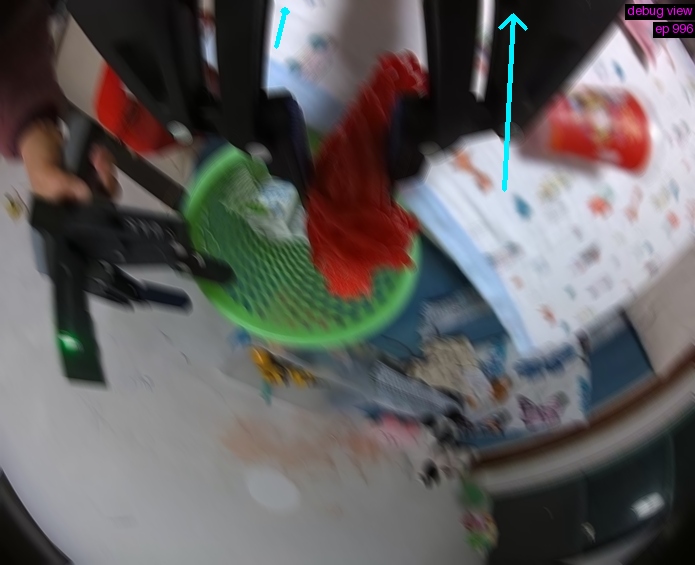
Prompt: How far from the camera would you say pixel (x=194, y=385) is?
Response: It's roughly 0.675 metres from the lens.

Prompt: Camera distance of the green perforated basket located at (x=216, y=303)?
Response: Close to 0.321 metres.

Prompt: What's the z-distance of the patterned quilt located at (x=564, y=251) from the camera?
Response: Roughly 0.255 metres.

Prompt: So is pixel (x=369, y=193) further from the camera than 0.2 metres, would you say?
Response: no

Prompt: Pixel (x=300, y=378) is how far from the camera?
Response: Roughly 0.702 metres.

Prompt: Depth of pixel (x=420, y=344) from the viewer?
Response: The depth is 0.927 metres.

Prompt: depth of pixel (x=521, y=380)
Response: It's 0.821 metres away.

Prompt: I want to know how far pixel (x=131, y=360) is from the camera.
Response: It's 0.569 metres away.

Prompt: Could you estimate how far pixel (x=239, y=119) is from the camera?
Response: Roughly 0.061 metres from the viewpoint.

